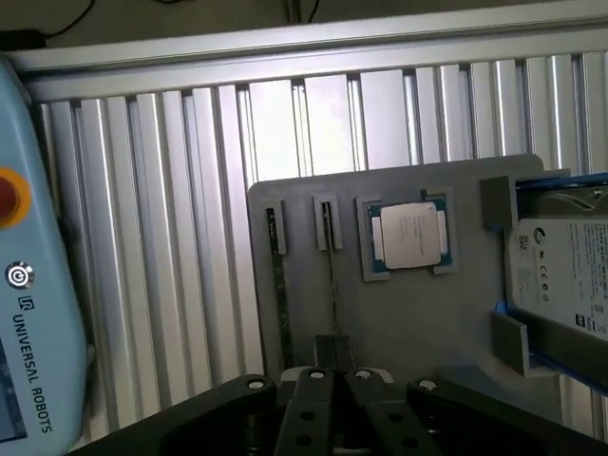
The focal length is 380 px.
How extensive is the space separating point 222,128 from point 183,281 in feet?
0.374

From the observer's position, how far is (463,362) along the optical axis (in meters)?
0.265

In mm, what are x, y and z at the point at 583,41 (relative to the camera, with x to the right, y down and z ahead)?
(200, -136, 264)

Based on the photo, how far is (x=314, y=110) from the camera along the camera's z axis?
265mm

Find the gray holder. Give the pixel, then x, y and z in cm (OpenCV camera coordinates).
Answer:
(418, 332), at (8.2, 7.1, 26.4)

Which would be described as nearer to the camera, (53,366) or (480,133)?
(53,366)

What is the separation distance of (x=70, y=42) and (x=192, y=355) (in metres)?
1.064

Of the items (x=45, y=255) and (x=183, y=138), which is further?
(x=183, y=138)

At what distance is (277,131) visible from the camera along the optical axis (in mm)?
266

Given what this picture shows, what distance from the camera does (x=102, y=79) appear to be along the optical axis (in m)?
0.265

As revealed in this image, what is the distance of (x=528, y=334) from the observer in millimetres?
238

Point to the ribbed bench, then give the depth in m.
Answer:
(191, 190), 0.269 m

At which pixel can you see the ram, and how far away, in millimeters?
[330,275], 262 millimeters

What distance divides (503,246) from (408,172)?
86 millimetres

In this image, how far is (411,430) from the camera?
77 millimetres

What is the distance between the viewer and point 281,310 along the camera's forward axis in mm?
264

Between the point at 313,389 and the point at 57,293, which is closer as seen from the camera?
the point at 313,389

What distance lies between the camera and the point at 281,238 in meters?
0.238

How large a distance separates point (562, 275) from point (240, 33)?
0.834 feet

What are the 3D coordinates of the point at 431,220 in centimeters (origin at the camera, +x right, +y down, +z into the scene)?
(8.5, -0.8, 24.8)
